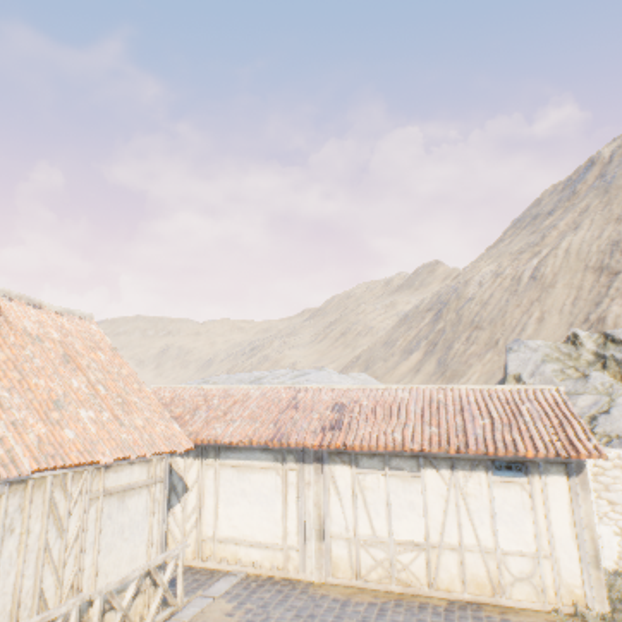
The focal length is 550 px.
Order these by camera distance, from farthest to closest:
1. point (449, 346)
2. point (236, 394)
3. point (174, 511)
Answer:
point (449, 346)
point (236, 394)
point (174, 511)

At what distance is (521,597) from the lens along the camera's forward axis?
1297 centimetres

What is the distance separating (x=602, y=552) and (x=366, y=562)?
6.10 meters

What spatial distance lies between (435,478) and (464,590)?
2.21 meters

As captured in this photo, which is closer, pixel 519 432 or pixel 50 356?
pixel 50 356

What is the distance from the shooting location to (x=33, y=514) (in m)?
7.56

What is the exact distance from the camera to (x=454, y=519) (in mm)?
13436

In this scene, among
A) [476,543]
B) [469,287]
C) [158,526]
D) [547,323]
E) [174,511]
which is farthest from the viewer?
[469,287]

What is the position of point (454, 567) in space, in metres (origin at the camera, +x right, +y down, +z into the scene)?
(2.94, 5.43, 13.30)

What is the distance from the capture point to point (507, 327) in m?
55.1

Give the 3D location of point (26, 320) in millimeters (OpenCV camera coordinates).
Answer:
(-5753, 189, 10478)

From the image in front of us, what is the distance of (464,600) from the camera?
1313 cm

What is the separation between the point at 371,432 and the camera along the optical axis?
13.8m

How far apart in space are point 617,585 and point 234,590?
8.31 metres

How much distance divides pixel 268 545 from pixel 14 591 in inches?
304

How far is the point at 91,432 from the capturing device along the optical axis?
9.36m

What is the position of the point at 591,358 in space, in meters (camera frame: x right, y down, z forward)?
(10.92, 1.65, 24.20)

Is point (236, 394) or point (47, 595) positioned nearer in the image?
point (47, 595)

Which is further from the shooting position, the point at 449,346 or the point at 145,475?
the point at 449,346

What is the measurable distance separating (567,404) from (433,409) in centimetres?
315

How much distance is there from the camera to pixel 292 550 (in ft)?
46.2

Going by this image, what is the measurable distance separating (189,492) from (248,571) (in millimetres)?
2327

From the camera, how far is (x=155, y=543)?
10935 mm
